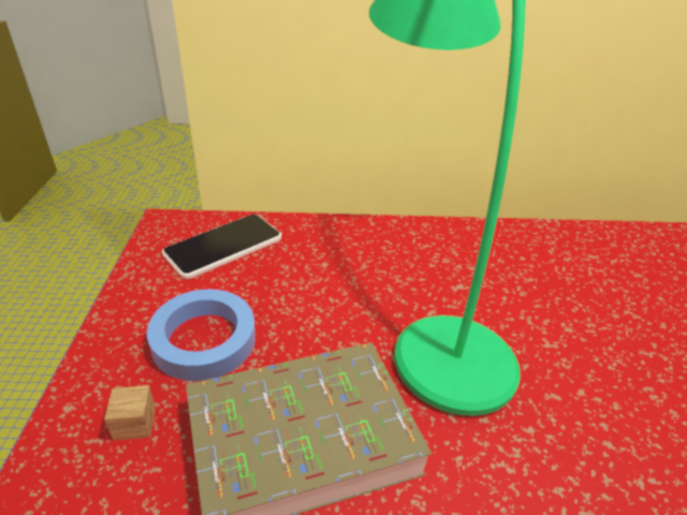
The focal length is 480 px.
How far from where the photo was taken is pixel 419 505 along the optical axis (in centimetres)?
39.0

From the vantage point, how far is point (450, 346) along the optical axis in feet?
1.656

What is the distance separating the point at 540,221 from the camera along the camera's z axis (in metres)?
0.739

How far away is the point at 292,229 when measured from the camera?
68.9cm

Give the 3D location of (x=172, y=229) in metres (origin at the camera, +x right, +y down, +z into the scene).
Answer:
(-0.246, -0.041, 0.672)

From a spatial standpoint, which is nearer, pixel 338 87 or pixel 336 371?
pixel 336 371

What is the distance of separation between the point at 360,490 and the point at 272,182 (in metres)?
0.792

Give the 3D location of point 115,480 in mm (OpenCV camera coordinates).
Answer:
(-189, 184, 385)

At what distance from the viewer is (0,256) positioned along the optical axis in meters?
1.866

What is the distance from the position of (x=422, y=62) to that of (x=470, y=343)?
62.5cm

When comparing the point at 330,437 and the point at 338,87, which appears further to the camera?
the point at 338,87

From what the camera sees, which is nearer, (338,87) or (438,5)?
(438,5)

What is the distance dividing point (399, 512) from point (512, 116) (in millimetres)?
318

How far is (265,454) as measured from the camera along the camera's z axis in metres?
0.378

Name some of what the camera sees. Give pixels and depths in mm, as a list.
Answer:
- cube [130,413]: 399 mm
- phone [220,246]: 633 mm
- book [302,435]: 394 mm

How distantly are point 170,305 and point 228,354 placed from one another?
0.101 m

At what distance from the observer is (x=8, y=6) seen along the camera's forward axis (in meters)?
2.150

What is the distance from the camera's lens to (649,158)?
1.073 meters
